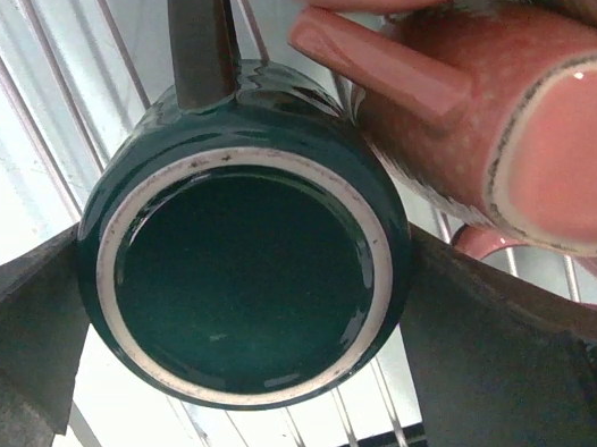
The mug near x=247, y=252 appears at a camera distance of 4.5in.
